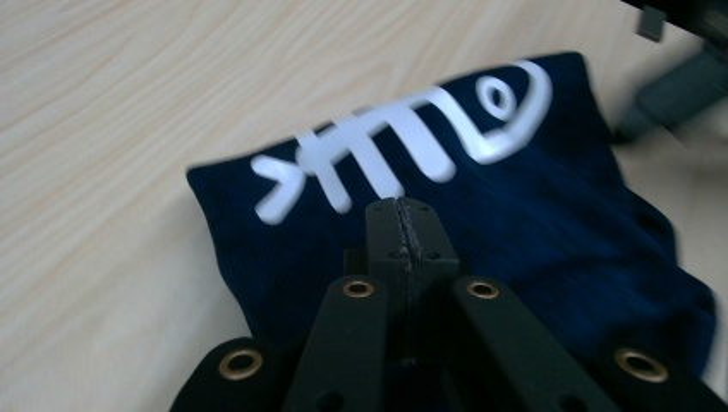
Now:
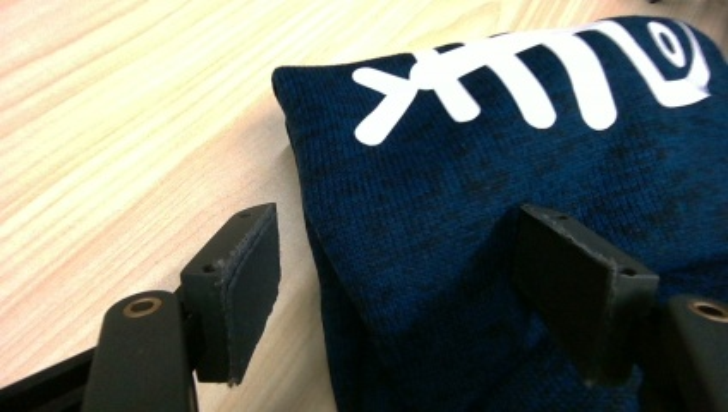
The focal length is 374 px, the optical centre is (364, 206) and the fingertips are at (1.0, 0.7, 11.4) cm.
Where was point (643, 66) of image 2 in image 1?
[462, 128]
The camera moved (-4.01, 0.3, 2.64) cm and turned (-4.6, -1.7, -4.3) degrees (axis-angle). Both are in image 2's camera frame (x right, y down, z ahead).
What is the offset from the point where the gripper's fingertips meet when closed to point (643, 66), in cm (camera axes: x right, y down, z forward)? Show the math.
Same point in image 1: (462, 128)
Lens distortion: small
With the camera's turn undone = (462, 128) rotated by (4.6, 1.7, 4.3) degrees = (483, 104)
Parallax in x = 483 − 643 = -160 px
Pixels from centre = 483 − 364 = 119 px
Depth = (focal length × move right − pixels from centre × move ahead) / parallax = (374 × (-4.01) − 119 × 2.64) / (-160) = (-1499.74 − 314.16) / (-160) = -1813.9 / (-160) = 11.3 cm
Right of the camera = (x − centre x) × depth / focal length = (643 − 364) × 11.3 / 374 = 8.4 cm
Down from the camera = (y − centre y) × depth / focal length = (66 − 206) × 11.3 / 374 = -4.2 cm
Offset = (right, down, depth) − fingertips = (8.4, -4.2, 11.3) − (1.0, 0.7, 11.4) = (7.4, -4.9, -0.1) cm
Would the fingertips close on that exact spot? no
